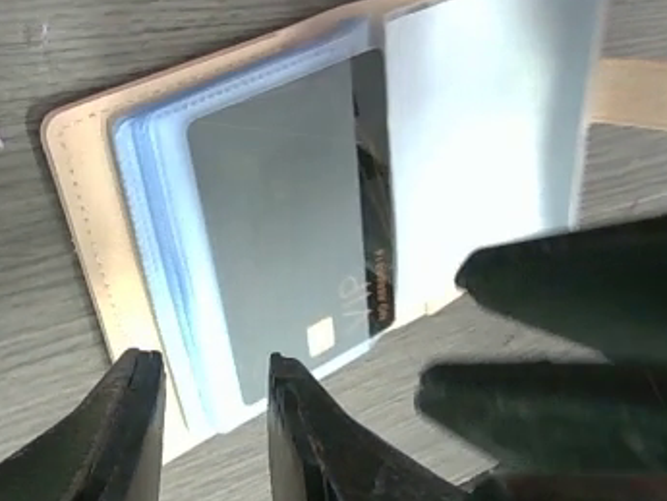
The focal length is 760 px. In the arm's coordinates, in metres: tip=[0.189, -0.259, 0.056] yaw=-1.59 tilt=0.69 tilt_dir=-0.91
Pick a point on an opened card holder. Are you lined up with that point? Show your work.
Opened card holder: pixel (161, 225)
Spot straight below the gripper: (127, 293)
Offset right in the picture ≈ 0.009 m
Offset up in the picture ≈ 0.016 m
Picture right, in the arm's axes = (cos(yaw), sin(yaw)) = (cos(-1.59), sin(-1.59)) = (-0.019, -1.000)
Picture up, in the arm's axes = (-sin(yaw), cos(yaw)) = (1.000, -0.019)
Move = offset right · picture right + offset up · picture up = 0.009 · (-0.019, -1.000) + 0.016 · (1.000, -0.019) = (0.016, -0.009) m
Goal = tip + move = (0.189, -0.259) + (0.016, -0.009) = (0.205, -0.268) m
Distance to move = √(0.016² + (-0.009)²) = 0.018 m
Lined up (within 0.02 m)? 0.018 < 0.02, so yes
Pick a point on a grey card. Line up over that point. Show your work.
Grey card: pixel (275, 225)
Spot straight below the gripper: (127, 293)
Offset right in the picture ≈ 0.041 m
Offset up in the picture ≈ 0.009 m
Picture right, in the arm's axes = (cos(yaw), sin(yaw)) = (cos(-1.59), sin(-1.59)) = (-0.019, -1.000)
Picture up, in the arm's axes = (-sin(yaw), cos(yaw)) = (1.000, -0.019)
Move = offset right · picture right + offset up · picture up = 0.041 · (-0.019, -1.000) + 0.009 · (1.000, -0.019) = (0.008, -0.041) m
Goal = tip + move = (0.189, -0.259) + (0.008, -0.041) = (0.197, -0.300) m
Distance to move = √(0.008² + (-0.041)²) = 0.042 m
Lined up already (within 0.02 m)? 0.042 ≥ 0.02, so no
